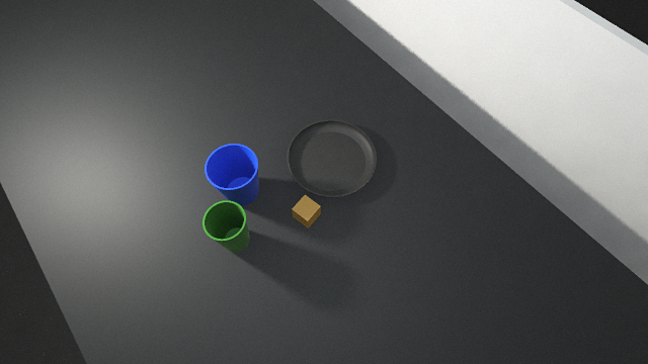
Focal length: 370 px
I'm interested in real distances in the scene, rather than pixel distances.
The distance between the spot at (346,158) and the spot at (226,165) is 232 millimetres.
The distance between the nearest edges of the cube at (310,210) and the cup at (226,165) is 75 millimetres.
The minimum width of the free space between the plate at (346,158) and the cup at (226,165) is 61 millimetres.
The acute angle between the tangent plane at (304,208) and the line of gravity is 90 deg.
